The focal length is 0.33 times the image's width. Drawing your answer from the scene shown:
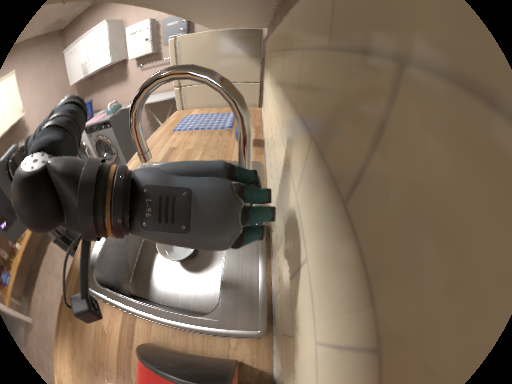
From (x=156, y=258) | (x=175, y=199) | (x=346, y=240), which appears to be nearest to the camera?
(x=346, y=240)

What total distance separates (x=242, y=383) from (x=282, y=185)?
15.22 inches

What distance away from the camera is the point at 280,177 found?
302 mm

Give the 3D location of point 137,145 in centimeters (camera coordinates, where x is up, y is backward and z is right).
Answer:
(8.1, -23.9, -20.5)

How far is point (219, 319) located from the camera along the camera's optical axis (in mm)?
265

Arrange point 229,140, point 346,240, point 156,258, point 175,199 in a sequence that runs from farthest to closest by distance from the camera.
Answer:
point 229,140
point 156,258
point 175,199
point 346,240

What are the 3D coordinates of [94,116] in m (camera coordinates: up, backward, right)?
(1.131, -1.560, -2.420)

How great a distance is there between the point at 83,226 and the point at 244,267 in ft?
1.066

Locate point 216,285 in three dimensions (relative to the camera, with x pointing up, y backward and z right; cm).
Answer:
(-28.8, -46.4, -12.2)

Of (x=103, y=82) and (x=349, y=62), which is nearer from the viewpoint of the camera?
(x=349, y=62)

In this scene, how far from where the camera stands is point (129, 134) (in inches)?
70.60

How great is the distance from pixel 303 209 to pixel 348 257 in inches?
3.43

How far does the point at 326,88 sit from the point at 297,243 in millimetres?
148

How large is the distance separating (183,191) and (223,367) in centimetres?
26.4

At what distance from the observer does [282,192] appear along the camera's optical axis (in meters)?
0.279

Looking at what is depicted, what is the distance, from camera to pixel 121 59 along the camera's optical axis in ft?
3.889

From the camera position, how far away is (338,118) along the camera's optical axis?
0.284 feet

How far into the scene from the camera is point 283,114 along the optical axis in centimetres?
27.1

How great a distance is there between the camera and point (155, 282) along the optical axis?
1.454 ft

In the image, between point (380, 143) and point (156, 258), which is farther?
point (156, 258)

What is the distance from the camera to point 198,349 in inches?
8.49

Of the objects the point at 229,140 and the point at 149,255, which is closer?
the point at 149,255

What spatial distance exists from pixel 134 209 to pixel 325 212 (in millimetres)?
136
